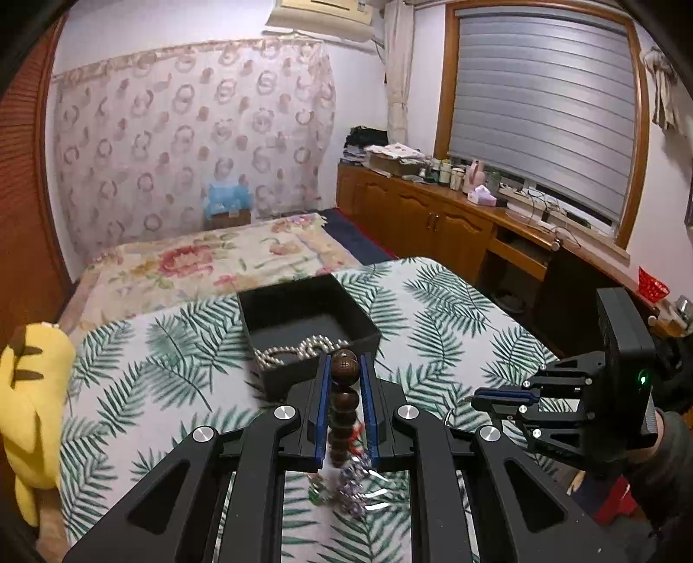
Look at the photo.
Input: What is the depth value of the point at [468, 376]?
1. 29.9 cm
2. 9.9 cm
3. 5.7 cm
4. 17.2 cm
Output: 1
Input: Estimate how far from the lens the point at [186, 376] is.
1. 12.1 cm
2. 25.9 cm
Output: 2
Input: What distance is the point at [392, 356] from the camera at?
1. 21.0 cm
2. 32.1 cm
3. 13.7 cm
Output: 2
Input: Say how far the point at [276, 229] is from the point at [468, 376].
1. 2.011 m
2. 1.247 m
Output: 2
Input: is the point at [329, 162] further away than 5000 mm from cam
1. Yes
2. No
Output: 2
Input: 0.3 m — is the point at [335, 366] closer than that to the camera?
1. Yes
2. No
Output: 1
